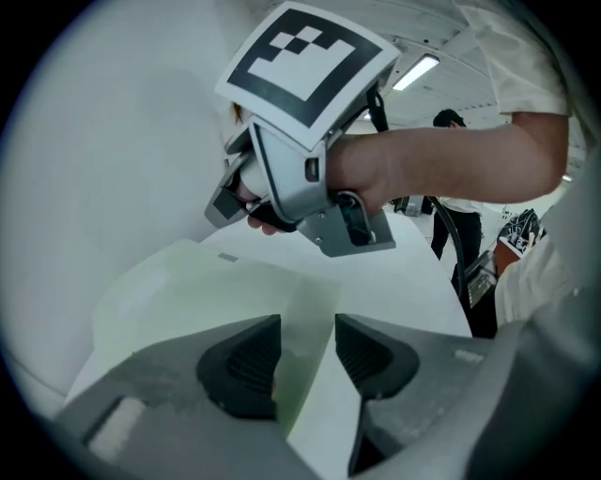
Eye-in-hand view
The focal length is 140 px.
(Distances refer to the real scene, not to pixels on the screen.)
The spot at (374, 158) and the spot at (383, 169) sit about one centimetre from each other.
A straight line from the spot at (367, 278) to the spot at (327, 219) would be sixteen centimetres long.
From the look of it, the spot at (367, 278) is twenty-two centimetres from the camera.
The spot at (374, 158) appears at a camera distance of nine centimetres.
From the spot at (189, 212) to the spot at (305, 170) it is fifty-seven centimetres.
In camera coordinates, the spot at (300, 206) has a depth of nine centimetres.
